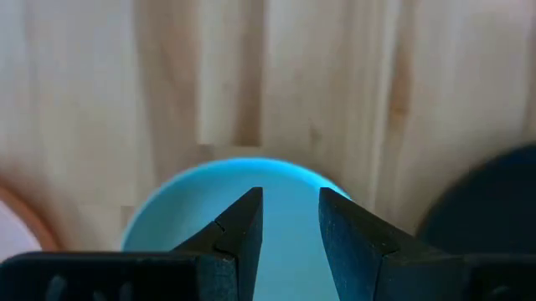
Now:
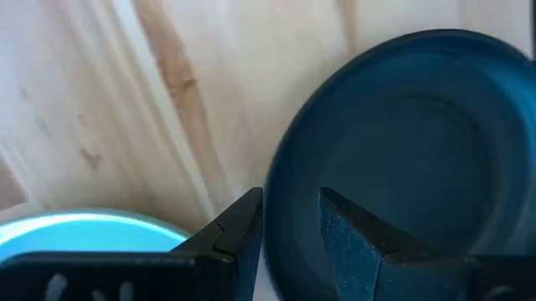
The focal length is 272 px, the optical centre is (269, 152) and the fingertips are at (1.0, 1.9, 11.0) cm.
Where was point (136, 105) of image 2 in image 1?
[362, 112]
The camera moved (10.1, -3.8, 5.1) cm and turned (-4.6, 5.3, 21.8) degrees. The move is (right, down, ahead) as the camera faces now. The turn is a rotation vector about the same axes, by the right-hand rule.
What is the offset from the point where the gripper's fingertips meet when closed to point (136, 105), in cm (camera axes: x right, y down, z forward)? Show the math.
Same point in image 1: (362, 112)
Lens distortion: small
Corrected for the turn = (362, 112) rotated by (4.6, -5.3, -21.8) degrees = (312, 64)
Shift in x = 312 - 136 = 176 px
Pixels from centre = 312 - 269 = 43 px
Depth = (focal length * move right - pixels from centre * move ahead) / shift = (272 * 10.1 - 43 * 5.1) / 176 = (2747.2 - 219.3) / 176 = 2527.9 / 176 = 14.4 cm
Right of the camera = (x - centre x) * depth / focal length = (136 - 269) * 14.4 / 272 = -7.0 cm
Down from the camera = (y - centre y) * depth / focal length = (105 - 152) * 14.4 / 272 = -2.5 cm
Offset = (right, down, depth) - fingertips = (-7.0, -2.5, 14.4) - (1.0, 1.9, 11.0) = (-8.0, -4.4, 3.4) cm
Between the fingers? no
